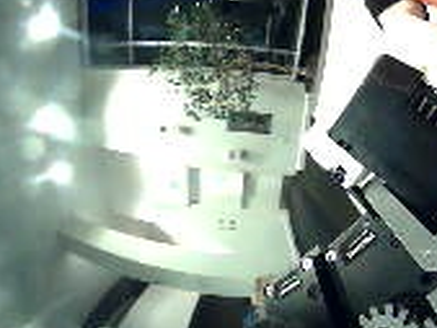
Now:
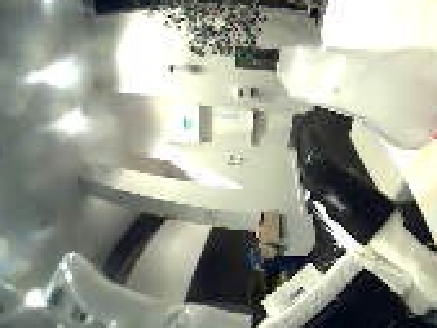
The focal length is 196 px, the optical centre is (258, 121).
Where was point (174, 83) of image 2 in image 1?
[166, 143]
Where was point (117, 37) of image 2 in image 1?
[111, 91]
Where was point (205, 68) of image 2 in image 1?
[196, 130]
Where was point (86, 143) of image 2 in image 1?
[68, 197]
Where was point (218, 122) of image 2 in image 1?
[207, 185]
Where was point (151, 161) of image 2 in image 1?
[134, 222]
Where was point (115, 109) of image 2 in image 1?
[100, 167]
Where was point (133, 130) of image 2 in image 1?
[116, 190]
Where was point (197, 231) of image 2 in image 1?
[185, 297]
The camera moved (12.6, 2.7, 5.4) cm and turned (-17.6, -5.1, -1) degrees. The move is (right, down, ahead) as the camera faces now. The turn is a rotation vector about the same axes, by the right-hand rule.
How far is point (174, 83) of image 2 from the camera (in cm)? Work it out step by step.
Same point in image 1: (166, 143)
Lens distortion: too large to triangulate
Depth ≈ 328.1 cm
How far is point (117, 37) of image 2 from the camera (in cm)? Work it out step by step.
Same point in image 1: (111, 91)
Lens distortion: too large to triangulate
Depth ≈ 285.4 cm
